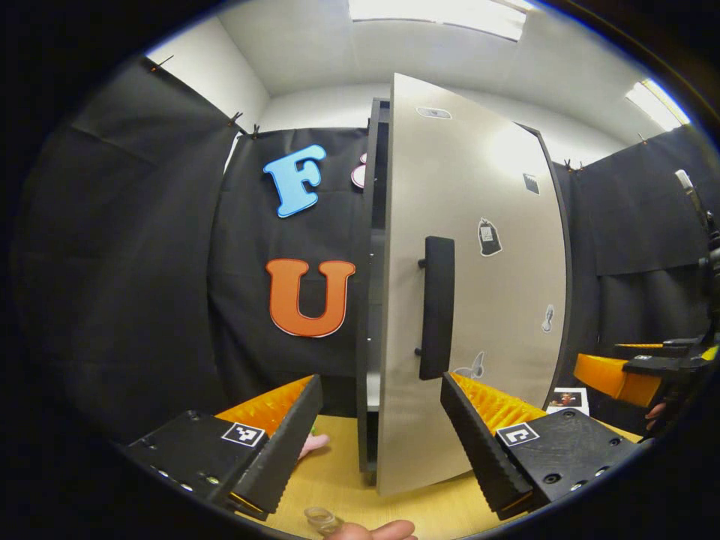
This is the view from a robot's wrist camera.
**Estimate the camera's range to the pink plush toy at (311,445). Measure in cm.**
46.6

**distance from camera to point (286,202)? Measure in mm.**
905

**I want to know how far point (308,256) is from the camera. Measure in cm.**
84.6

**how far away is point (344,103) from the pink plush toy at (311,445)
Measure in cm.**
174.1

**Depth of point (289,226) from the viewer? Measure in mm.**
883

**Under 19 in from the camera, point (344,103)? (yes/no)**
no

